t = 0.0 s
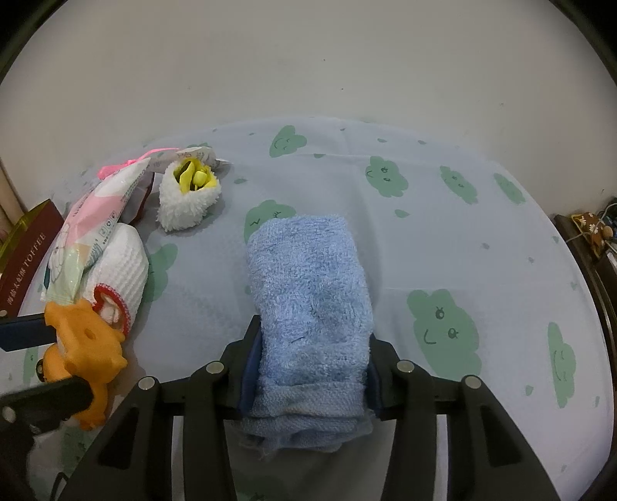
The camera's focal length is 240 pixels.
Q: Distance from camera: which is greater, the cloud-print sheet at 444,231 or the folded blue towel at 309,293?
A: cloud-print sheet
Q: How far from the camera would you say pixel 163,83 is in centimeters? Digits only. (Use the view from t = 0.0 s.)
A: 23.9
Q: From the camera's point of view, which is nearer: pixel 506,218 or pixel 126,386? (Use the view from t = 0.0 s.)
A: pixel 126,386
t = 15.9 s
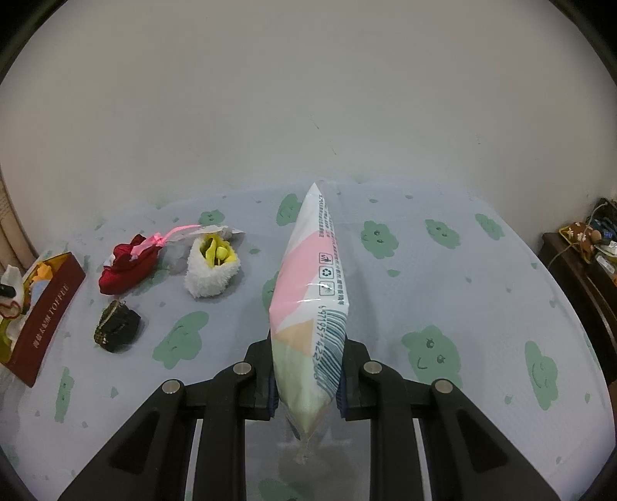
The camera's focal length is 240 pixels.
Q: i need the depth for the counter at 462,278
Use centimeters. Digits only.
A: 20.9
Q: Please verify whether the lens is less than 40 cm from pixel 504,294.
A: yep
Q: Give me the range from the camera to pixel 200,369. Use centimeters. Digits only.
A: 16.0
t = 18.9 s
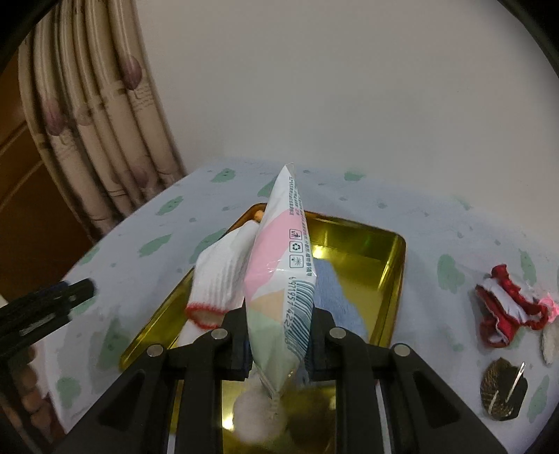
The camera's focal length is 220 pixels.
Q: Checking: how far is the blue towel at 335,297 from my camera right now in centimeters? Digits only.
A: 16.7
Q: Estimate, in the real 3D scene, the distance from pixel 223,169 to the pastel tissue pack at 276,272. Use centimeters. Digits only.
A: 42.4
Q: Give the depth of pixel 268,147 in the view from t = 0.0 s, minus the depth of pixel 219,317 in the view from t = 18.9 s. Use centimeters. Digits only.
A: 11.7
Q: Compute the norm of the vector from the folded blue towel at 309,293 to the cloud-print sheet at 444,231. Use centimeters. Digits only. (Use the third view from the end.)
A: 13.3
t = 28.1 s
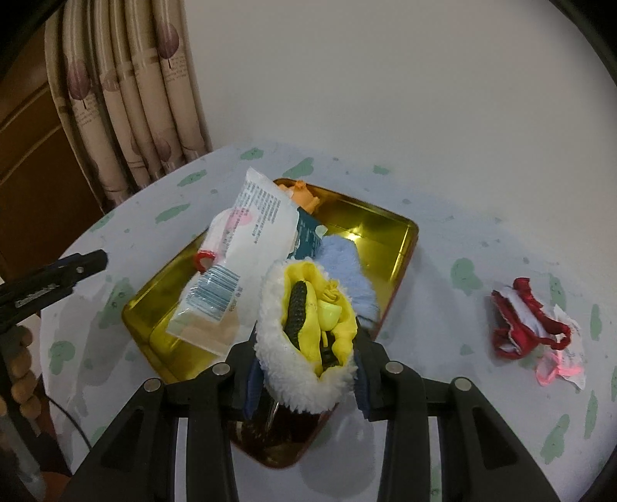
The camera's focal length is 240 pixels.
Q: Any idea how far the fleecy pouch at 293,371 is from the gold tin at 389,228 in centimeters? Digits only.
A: 19.7
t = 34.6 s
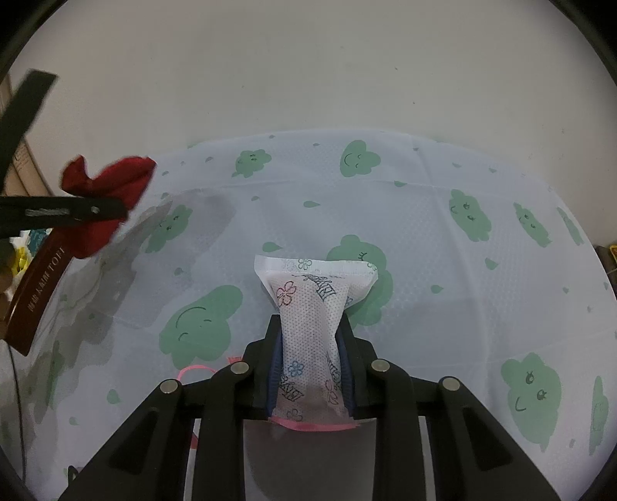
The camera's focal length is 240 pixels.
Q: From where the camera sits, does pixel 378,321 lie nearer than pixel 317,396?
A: nope
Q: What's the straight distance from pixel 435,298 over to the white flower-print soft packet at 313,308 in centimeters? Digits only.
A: 8.0
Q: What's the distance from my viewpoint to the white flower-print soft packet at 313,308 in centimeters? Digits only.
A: 11.0
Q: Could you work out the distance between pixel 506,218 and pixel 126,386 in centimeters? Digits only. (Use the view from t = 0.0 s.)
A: 34.9
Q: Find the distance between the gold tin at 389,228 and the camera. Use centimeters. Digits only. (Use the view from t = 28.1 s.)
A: 23.3
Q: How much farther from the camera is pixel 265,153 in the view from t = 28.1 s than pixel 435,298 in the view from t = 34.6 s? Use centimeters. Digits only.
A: 30.2
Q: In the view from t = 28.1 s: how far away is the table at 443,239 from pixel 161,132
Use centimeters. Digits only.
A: 77.5
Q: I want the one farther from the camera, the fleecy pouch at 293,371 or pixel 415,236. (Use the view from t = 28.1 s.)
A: pixel 415,236
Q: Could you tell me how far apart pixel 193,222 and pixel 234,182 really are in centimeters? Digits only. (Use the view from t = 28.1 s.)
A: 10.7
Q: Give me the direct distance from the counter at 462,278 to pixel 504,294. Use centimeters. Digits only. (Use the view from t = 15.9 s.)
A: 5.3
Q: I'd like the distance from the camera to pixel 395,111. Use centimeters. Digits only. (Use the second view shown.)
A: 29.6
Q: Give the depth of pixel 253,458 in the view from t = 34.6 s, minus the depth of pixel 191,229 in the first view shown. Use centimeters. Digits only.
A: -9.3
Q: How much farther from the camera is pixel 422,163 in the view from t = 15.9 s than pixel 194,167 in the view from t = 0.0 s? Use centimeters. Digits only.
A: 17.5
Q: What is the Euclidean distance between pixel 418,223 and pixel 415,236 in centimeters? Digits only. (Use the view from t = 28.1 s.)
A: 9.7
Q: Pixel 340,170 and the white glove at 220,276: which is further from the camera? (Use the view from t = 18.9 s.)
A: pixel 340,170
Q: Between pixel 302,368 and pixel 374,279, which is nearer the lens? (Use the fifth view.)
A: pixel 302,368
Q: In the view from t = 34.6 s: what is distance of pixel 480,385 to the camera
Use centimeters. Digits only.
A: 9.1
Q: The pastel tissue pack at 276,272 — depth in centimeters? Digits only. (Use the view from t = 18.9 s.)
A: 8.2
